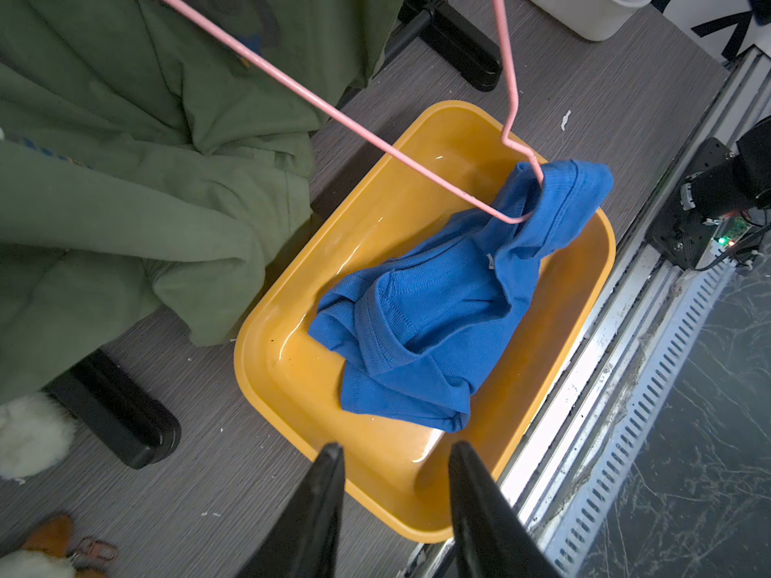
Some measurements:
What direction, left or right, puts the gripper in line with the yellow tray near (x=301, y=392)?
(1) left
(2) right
1
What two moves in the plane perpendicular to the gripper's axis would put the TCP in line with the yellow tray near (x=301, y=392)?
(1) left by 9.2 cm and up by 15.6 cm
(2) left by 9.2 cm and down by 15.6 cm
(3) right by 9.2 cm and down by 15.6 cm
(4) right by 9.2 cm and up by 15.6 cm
2
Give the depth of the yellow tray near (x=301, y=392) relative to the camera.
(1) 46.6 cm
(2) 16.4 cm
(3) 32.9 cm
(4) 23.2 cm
3
